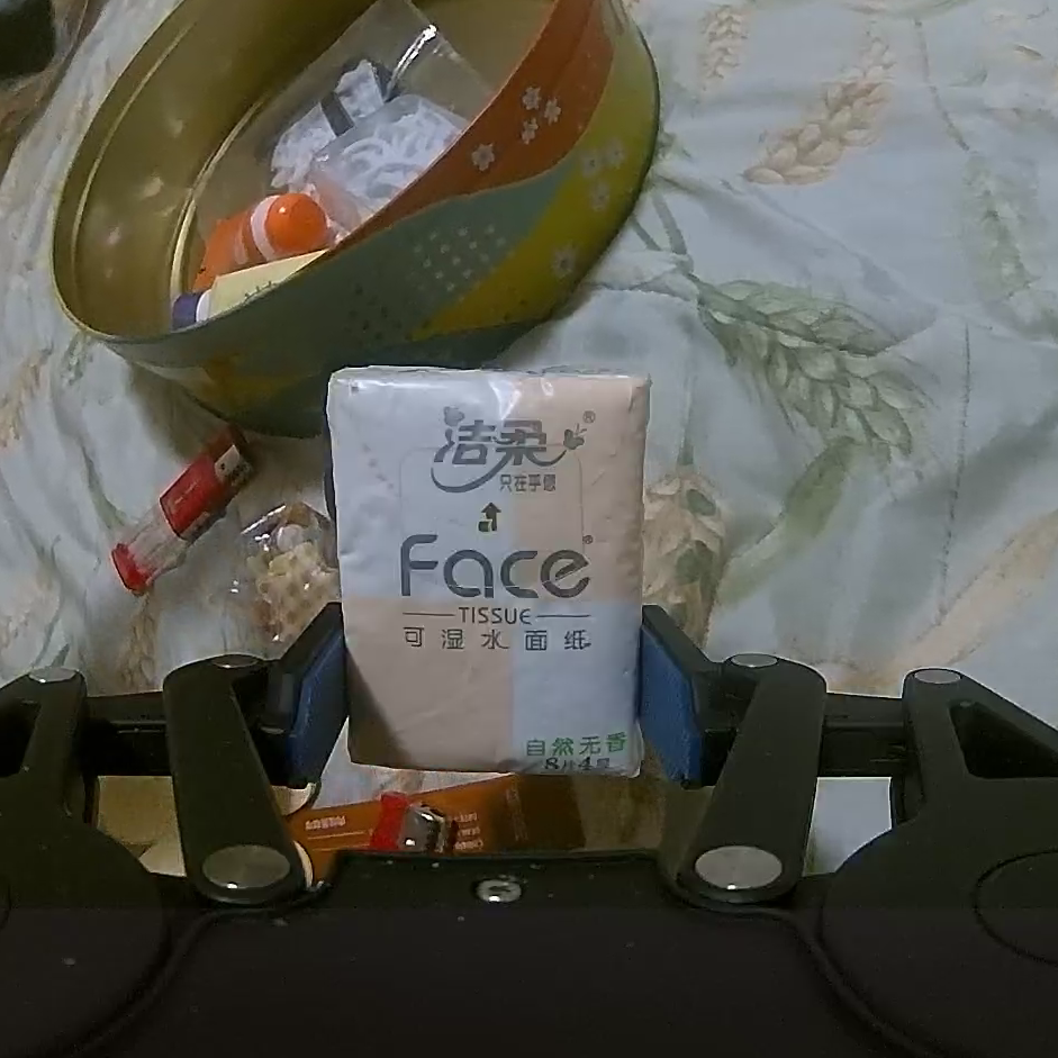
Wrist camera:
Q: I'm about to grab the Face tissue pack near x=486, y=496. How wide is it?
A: I'd say 0.046 m.
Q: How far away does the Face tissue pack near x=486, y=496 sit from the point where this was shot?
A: Maybe 0.119 m.
